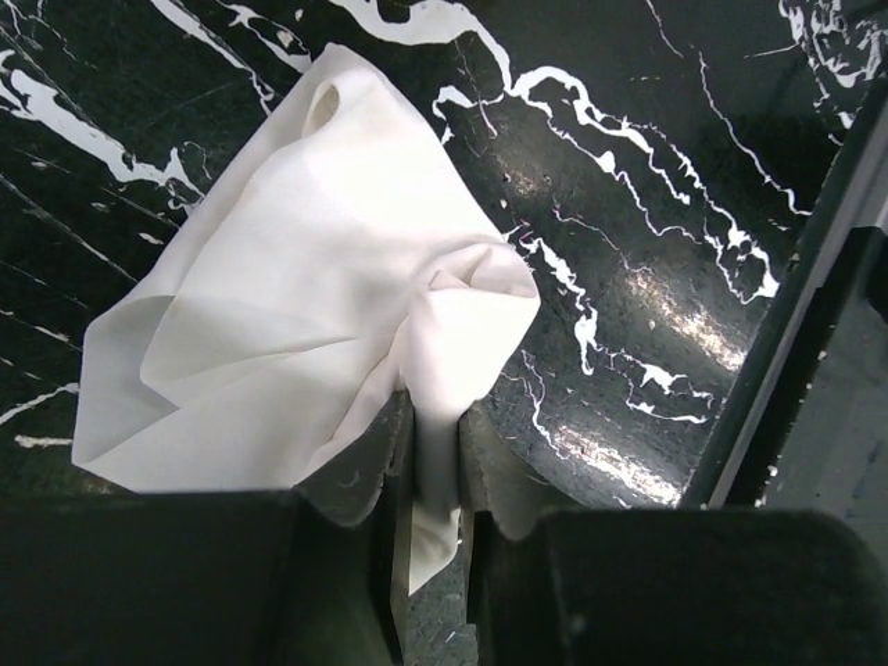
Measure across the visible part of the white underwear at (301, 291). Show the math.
Physical size ≈ 8.7 cm
Edge pixels: (169, 244), (504, 364)
Size in pixels = √((504 - 169)² + (364 - 244)²) = 356 px
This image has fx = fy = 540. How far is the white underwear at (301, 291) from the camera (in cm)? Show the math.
Depth = focal length · physical size / size in pixels = 540 · 8.7 / 356 = 13.2 cm
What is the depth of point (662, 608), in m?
0.03
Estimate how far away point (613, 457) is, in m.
0.20
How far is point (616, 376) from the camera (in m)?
0.19
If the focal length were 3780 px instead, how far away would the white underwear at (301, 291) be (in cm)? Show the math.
Depth = focal length · physical size / size in pixels = 3780 · 8.7 / 356 = 92.4 cm
